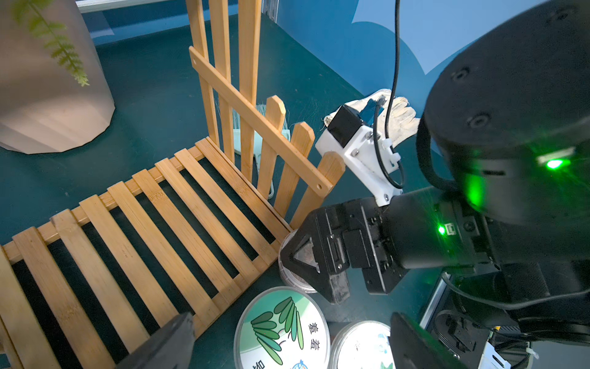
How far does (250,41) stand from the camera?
15.8cm

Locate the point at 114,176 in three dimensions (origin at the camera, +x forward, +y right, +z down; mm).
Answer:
(286, -244, -31)

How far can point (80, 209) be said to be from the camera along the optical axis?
0.815 ft

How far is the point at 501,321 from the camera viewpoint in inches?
10.39

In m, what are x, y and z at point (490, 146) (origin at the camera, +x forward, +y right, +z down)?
(0.070, 0.068, -0.017)

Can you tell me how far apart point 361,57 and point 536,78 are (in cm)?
52.0

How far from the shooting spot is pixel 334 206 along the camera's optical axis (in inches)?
6.42

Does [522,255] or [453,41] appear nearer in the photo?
[522,255]

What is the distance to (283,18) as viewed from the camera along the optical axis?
0.57 metres

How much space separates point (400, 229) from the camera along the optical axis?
0.15 m

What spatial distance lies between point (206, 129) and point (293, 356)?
329 millimetres

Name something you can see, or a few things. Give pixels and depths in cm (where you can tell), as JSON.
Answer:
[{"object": "green-leaf lid", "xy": [280, 329], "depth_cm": 17.7}, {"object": "clear seed container", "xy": [294, 277]}]

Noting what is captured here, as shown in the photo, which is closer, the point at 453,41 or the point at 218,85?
the point at 218,85

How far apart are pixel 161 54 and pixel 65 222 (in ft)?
1.11

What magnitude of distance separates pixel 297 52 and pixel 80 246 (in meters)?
0.55

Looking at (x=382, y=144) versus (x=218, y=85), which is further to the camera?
(x=218, y=85)

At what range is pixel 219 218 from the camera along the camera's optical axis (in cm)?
28.9

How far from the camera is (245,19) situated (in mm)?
149
